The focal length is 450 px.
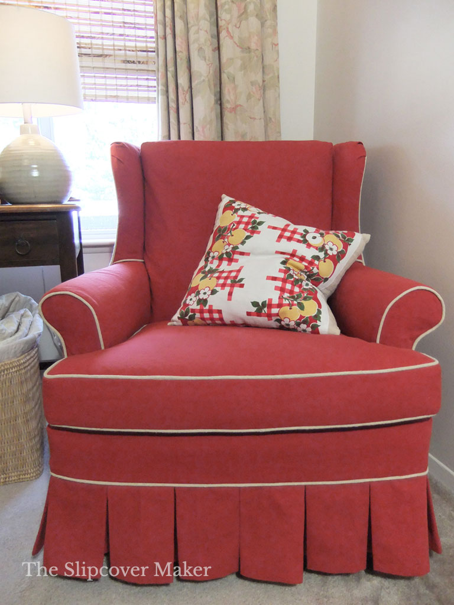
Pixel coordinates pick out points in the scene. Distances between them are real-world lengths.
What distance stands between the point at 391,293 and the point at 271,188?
0.64 metres

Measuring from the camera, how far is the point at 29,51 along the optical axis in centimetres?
137

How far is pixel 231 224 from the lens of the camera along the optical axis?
1.29 metres

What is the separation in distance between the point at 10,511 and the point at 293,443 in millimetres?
812

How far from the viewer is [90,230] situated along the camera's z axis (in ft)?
7.00

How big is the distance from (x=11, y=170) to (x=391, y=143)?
4.06ft

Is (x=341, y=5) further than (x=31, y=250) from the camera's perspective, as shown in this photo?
Yes

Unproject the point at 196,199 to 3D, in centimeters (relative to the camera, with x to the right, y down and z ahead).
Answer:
(-10, -34, 149)

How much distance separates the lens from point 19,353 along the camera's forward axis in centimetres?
130

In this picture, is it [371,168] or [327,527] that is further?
[371,168]

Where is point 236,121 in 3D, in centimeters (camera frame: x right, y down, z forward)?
(4, -76, 190)

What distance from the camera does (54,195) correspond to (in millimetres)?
1480

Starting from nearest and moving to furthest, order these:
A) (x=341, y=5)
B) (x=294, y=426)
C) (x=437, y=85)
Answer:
(x=294, y=426)
(x=437, y=85)
(x=341, y=5)

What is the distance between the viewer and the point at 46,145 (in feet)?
4.86

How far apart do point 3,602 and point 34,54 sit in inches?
57.0

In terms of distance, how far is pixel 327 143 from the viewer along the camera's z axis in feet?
5.07

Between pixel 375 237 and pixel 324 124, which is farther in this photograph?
pixel 324 124

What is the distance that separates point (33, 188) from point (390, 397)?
1225 millimetres

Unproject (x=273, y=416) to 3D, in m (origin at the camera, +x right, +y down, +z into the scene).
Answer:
(0.09, 0.22, 0.87)

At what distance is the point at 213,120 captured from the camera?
187 cm

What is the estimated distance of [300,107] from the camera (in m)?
2.09

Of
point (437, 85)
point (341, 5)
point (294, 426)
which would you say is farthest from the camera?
point (341, 5)

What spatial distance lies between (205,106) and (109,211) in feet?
2.24
